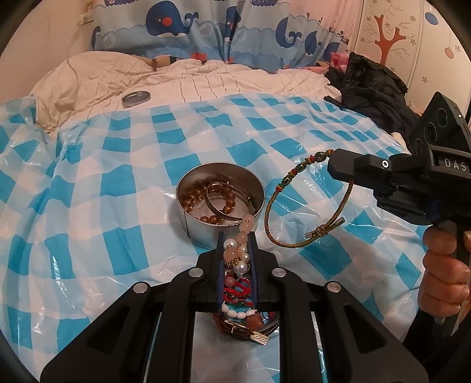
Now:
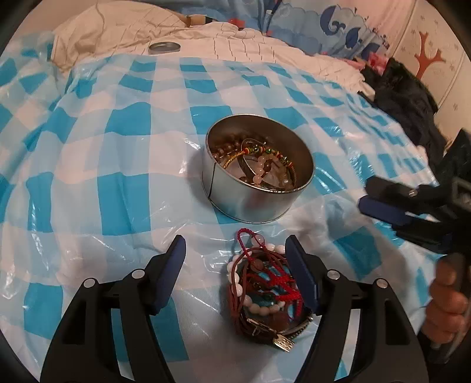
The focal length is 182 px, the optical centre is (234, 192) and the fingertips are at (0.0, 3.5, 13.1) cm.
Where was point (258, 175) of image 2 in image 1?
[224, 211]
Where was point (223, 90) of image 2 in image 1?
[189, 138]
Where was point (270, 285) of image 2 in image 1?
[243, 294]
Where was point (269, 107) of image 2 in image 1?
[231, 145]
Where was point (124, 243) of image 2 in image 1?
[131, 279]
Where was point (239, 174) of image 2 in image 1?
[210, 213]
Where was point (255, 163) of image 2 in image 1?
[223, 201]
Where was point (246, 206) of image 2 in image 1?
[214, 238]
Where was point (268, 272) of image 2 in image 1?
[240, 286]
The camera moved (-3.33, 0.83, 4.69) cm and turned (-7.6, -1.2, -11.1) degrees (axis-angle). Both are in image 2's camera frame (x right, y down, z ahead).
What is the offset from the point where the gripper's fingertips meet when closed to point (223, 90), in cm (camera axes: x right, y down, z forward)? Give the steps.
In image 1: (189, 138)
Lens distortion: noticeable, but triangulation still works here
Without the rotation = (189, 138) rotated by (7.6, 1.2, 11.1) degrees = (205, 103)
Parallax in x = 205 − 223 = -18 px
Pixels from centre = 205 − 234 = -29 px
Depth = (focal length × move right − pixels from centre × move ahead) / parallax = (182 × (-3.33) − (-29) × 4.69) / (-18) = (-606.06 − (-136.01)) / (-18) = -470.05 / (-18) = 26.1 cm
Right of the camera ≈ -1.8 cm
Down from the camera ≈ -16.4 cm
From the fingertips = (right, down, depth) − fingertips = (-1.8, -16.4, 26.1) − (0.0, 3.5, 13.1) = (-1.8, -19.9, 13.0) cm
Between the fingers? no
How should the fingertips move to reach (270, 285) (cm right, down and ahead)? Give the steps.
In image 1: (243, 294)
Lens distortion: too large to triangulate
Depth by eye ≈ 12.1 cm
Right of the camera ≈ 2.7 cm
Down from the camera ≈ 6.9 cm
From the fingertips = (right, down, depth) − fingertips = (2.7, 6.9, 12.1) − (0.0, 3.5, 13.1) = (2.7, 3.4, -1.0) cm
Between the fingers? no
